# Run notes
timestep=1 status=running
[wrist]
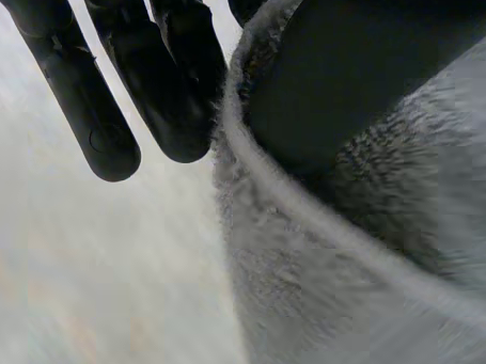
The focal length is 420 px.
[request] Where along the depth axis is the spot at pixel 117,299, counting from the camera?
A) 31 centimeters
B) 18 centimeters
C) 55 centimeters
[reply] C
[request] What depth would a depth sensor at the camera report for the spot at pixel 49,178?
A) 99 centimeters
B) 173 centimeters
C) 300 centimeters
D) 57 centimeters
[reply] D
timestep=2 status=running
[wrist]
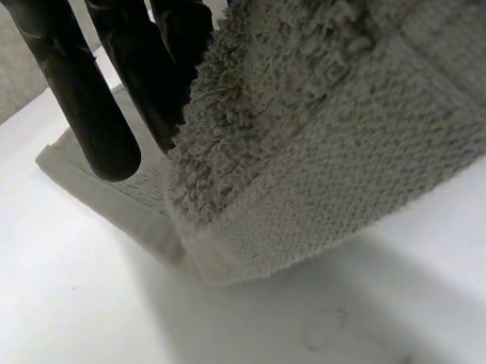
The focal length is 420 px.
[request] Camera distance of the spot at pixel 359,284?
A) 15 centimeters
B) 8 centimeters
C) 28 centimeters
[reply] A
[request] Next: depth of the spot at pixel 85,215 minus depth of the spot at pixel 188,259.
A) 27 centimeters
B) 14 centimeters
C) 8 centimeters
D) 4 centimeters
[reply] C
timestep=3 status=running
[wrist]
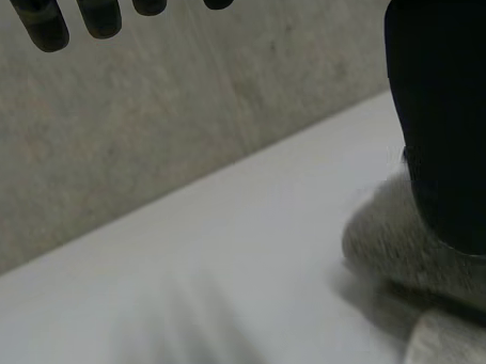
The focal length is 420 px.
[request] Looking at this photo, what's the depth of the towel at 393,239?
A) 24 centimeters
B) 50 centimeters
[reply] A
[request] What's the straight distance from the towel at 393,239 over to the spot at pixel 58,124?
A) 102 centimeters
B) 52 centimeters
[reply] B
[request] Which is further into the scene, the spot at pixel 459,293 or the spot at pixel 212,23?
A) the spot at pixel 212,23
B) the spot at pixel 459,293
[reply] A
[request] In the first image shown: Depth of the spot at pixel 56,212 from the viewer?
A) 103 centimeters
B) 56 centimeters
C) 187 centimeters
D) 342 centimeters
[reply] B
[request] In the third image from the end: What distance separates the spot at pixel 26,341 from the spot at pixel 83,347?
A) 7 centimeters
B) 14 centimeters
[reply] A
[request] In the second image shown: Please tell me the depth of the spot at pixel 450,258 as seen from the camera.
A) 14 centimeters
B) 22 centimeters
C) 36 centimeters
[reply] A
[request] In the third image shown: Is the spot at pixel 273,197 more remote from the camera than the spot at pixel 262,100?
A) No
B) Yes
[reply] A
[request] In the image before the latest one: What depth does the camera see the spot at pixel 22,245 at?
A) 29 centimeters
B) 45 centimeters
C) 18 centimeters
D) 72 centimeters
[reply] A
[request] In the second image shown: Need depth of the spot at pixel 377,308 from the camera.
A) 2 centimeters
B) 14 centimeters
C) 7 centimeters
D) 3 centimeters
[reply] B
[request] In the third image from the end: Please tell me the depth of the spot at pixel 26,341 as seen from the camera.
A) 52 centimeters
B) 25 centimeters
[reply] A
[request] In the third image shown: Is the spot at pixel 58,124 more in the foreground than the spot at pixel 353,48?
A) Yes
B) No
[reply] A
